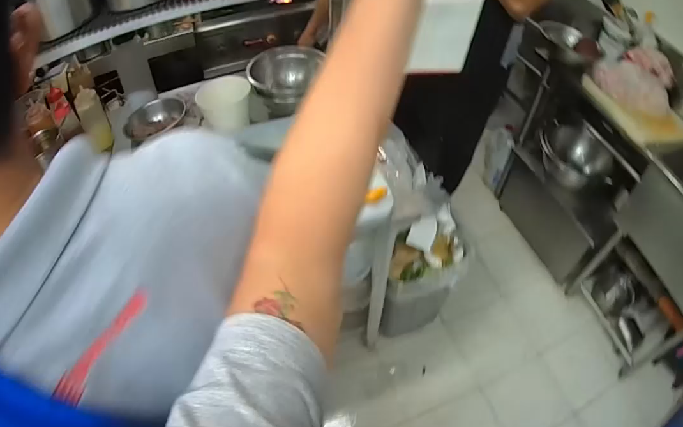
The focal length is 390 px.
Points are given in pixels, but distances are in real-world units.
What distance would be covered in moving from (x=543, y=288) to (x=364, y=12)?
1603 mm

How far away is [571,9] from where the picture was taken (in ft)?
4.914

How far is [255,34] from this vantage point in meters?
1.889

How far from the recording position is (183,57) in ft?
5.948

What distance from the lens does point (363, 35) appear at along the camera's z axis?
24.6 cm

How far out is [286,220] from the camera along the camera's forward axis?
0.261 metres

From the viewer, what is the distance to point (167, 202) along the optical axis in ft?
0.794

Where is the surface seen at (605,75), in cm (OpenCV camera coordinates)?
(90.3, -49.8, 108.3)

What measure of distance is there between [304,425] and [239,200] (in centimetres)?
17.3

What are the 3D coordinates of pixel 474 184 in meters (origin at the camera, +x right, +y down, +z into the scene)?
(0.711, -0.156, 2.016)

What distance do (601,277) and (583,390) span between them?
1.931ft

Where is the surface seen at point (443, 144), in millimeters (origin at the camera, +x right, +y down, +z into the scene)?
(423, -290, 1587)

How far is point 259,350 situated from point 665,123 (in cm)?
147.5

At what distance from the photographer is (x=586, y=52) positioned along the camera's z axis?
1149 mm

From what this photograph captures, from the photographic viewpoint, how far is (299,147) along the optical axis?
0.264m

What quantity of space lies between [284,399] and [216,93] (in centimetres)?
88.8

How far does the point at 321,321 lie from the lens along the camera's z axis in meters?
0.253
